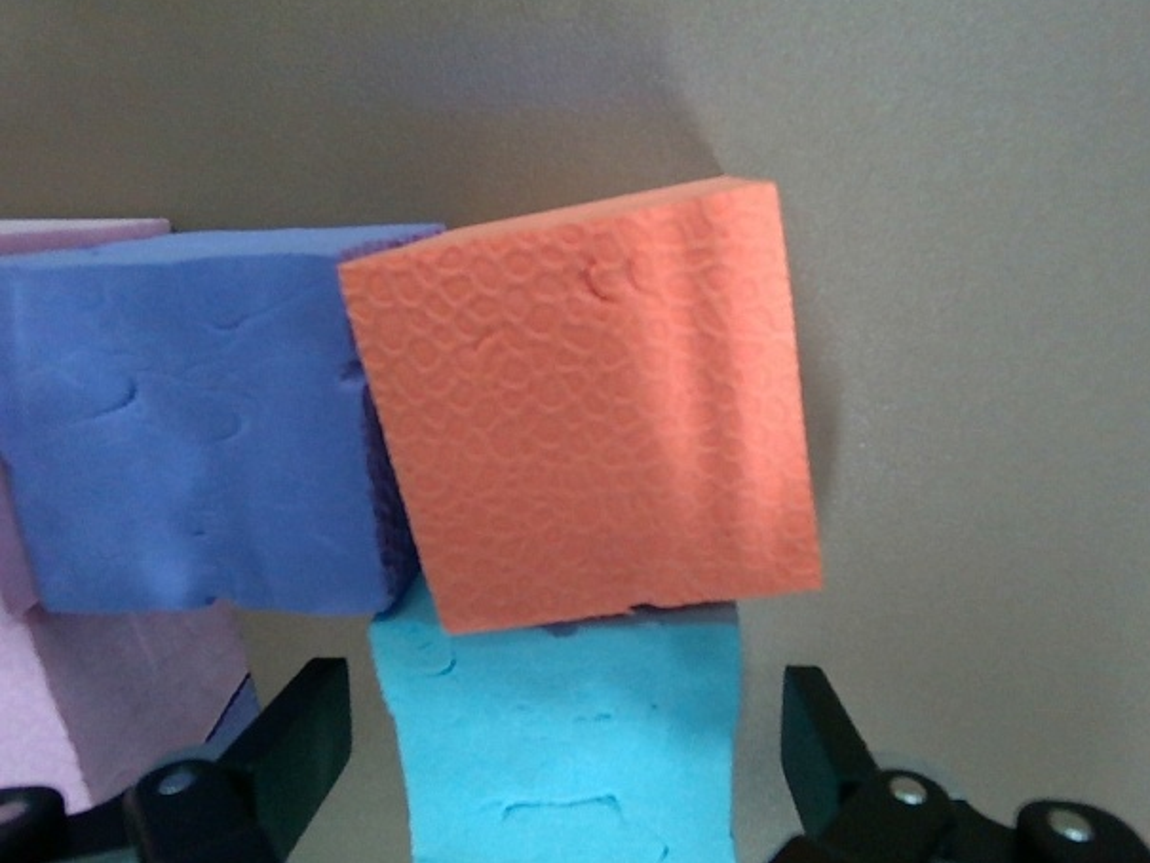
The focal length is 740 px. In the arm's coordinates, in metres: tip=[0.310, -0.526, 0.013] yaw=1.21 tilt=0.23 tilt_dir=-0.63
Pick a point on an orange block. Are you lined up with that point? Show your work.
Orange block: pixel (580, 367)
Where the gripper would land: (568, 702)
Error right in the image: about 0.009 m
Error up in the image: about 0.086 m
Image right, in the arm's axes = (cos(yaw), sin(yaw)) = (cos(1.21), sin(1.21)) = (0.353, 0.936)
Image up, in the arm's axes = (-sin(yaw), cos(yaw)) = (-0.936, 0.353)
Move = error right * image right + error up * image up = 0.009 * (0.353, 0.936) + 0.086 * (-0.936, 0.353) = (-0.077, 0.039) m
Goal = tip + move = (0.310, -0.526) + (-0.077, 0.039) = (0.233, -0.487) m
Distance to move = sqrt((-0.077)^2 + 0.039^2) = 0.086 m
Lined up (within 0.02 m)? 0.086 >= 0.02, so no
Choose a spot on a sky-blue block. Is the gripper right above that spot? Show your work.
Sky-blue block: pixel (567, 747)
Where the gripper would land: (568, 702)
Error right in the image: about 0.005 m
Error up in the image: about 0.019 m (measured parallel to the ground, though from here the point appears below the landing spot)
Image right, in the arm's axes = (cos(yaw), sin(yaw)) = (cos(1.21), sin(1.21)) = (0.353, 0.936)
Image up, in the arm's axes = (-sin(yaw), cos(yaw)) = (-0.936, 0.353)
Move = error right * image right + error up * image up = 0.005 * (0.353, 0.936) + 0.019 * (-0.936, 0.353) = (-0.016, 0.011) m
Goal = tip + move = (0.310, -0.526) + (-0.016, 0.011) = (0.294, -0.515) m
Distance to move = sqrt((-0.016)^2 + 0.011^2) = 0.019 m
Lined up (within 0.02 m)? 0.019 < 0.02, so yes
